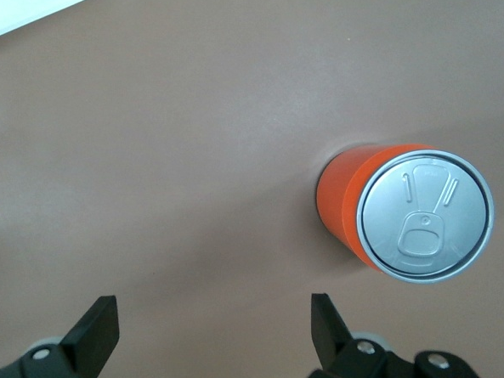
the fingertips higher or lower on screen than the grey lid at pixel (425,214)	lower
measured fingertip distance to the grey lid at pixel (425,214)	33 centimeters
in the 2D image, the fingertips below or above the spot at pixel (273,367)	above
